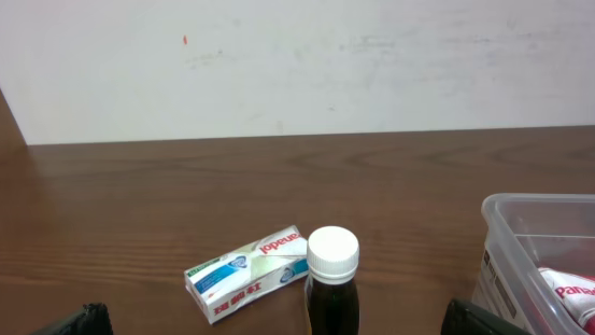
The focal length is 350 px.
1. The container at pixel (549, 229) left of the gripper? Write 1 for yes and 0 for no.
0
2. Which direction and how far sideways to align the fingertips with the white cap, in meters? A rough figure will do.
0.04 m to the right
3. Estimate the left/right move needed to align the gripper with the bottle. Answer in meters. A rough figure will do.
0.04 m to the right
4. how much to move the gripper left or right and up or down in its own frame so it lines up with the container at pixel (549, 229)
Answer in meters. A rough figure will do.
0.20 m to the right, 0.06 m down
